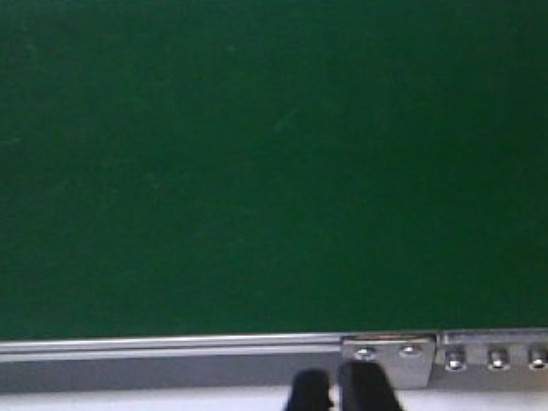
Q: Depth to pixel (315,300), please.
A: 29.3 cm.
Q: Depth to pixel (274,170), please.
A: 31.6 cm.
Q: Depth to pixel (312,122), please.
A: 32.3 cm.
Q: Depth to pixel (384,136), please.
A: 31.8 cm.
Q: Depth to pixel (12,142), please.
A: 33.2 cm.
Q: Depth to pixel (459,283), please.
A: 29.0 cm.
Q: What depth would a depth sensor at the camera report for pixel (512,391)?
A: 34.1 cm.
Q: I need the actual distance from pixel (274,170) to pixel (384,136), not the on-screen one.
A: 4.4 cm.
